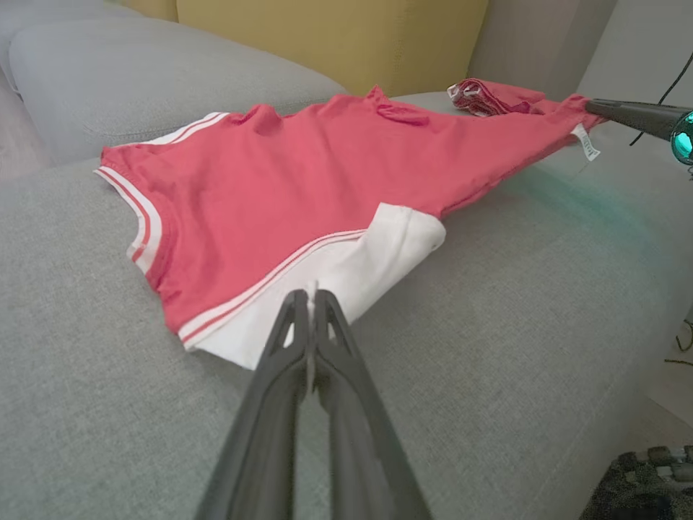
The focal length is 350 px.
between the spot at (447, 355) and the spot at (167, 194) which is further from camera The spot at (167, 194)
between the spot at (102, 323) and the spot at (140, 479) which is further from camera The spot at (102, 323)
between the spot at (488, 414) and the spot at (247, 155) which is further from camera The spot at (247, 155)
Would you say the spot at (213, 365) lies more than 7 centimetres from where the camera is? (Y/N) Y
need distance the spot at (140, 479) to the spot at (102, 323)
Don't use digits. Nine centimetres
